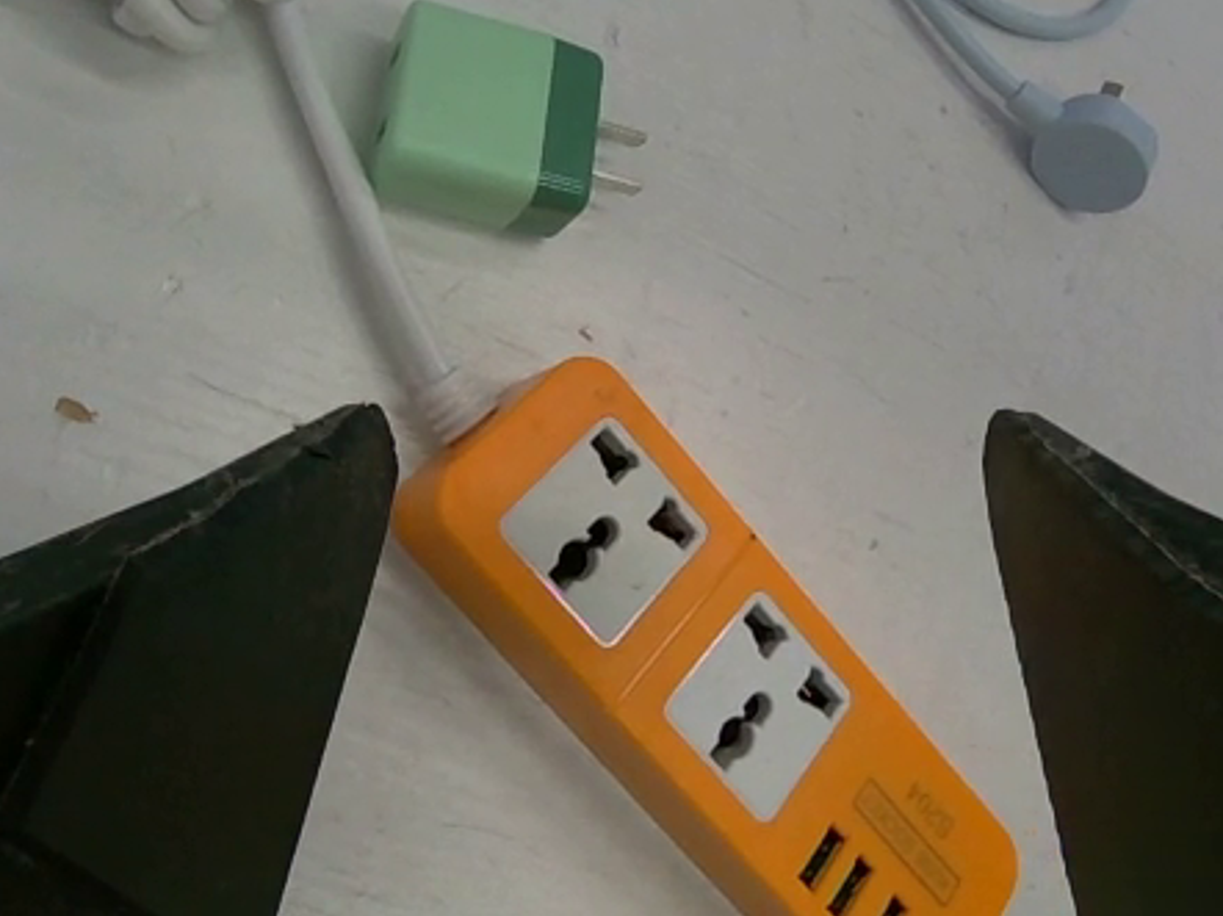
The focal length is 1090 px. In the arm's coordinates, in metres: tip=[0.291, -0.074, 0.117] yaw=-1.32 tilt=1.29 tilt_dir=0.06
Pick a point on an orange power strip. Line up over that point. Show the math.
Orange power strip: pixel (568, 524)
Going straight down, the gripper lands at: (496, 508)
Offset right in the picture ≈ 0.015 m
Offset up in the picture ≈ -0.002 m
Picture right, in the arm's axes = (cos(yaw), sin(yaw)) = (cos(-1.32), sin(-1.32)) = (0.248, -0.969)
Picture up, in the arm's axes = (-sin(yaw), cos(yaw)) = (0.969, 0.248)
Move = offset right × picture right + offset up × picture up = 0.015 × (0.248, -0.969) + (-0.002) × (0.969, 0.248) = (0.002, -0.015) m
New position = tip + move = (0.291, -0.074) + (0.002, -0.015) = (0.293, -0.089) m
Length of the move = √(0.002² + (-0.015)²) = 0.015 m
Already lined up (within 0.02 m)? 0.015 < 0.02, so yes
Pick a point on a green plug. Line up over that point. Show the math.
Green plug: pixel (488, 134)
Going straight down, the gripper lands at: (496, 508)
Offset right in the picture ≈ -0.008 m
Offset up in the picture ≈ 0.079 m
Picture right, in the arm's axes = (cos(yaw), sin(yaw)) = (cos(-1.32), sin(-1.32)) = (0.248, -0.969)
Picture up, in the arm's axes = (-sin(yaw), cos(yaw)) = (0.969, 0.248)
Move = offset right × picture right + offset up × picture up = -0.008 × (0.248, -0.969) + 0.079 × (0.969, 0.248) = (0.075, 0.027) m
New position = tip + move = (0.291, -0.074) + (0.075, 0.027) = (0.366, -0.047) m
Length of the move = √(0.075² + 0.027²) = 0.080 m
Already lined up (within 0.02 m)? 0.080 ≥ 0.02, so no
